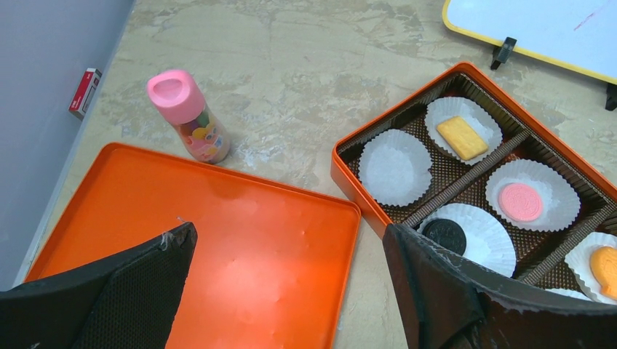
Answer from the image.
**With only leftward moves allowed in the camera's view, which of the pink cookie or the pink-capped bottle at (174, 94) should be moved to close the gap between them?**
the pink cookie

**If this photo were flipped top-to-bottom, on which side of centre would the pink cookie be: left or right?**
right

